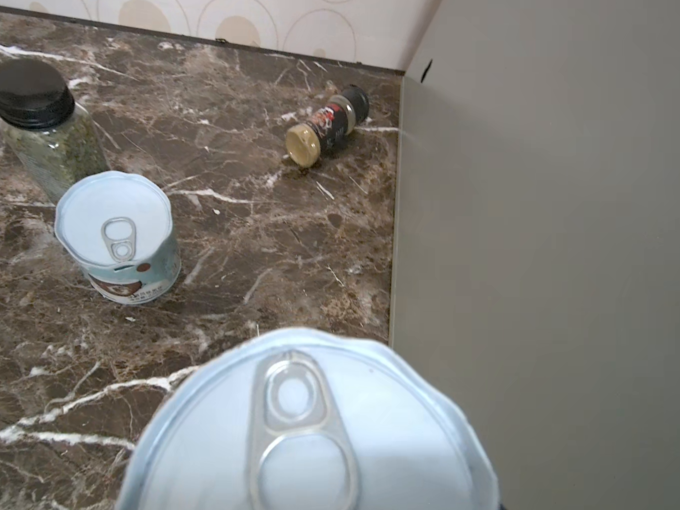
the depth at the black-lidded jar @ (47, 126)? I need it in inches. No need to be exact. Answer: 8
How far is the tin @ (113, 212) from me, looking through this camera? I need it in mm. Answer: 238
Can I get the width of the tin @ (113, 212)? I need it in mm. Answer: 72
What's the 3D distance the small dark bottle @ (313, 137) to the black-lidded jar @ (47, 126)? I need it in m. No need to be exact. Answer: 0.22
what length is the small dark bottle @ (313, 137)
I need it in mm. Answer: 113
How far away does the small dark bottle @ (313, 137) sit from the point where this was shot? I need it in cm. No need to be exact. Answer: 34
